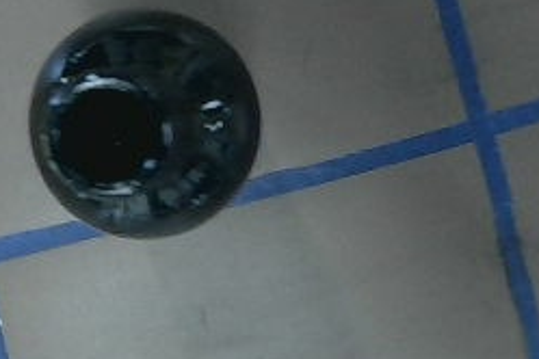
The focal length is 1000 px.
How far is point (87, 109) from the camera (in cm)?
33.5
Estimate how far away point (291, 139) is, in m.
0.457
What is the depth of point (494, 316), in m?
0.461
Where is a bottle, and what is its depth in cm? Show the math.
Location: (143, 100)
Opposite edges: (31, 124), (258, 124)
Size in the image = 258 - 31 = 227 px
Physical size ≈ 8.2 cm
Depth = focal length · physical size / size in the image = 1000 · 8.2 / 227 = 36.1 cm
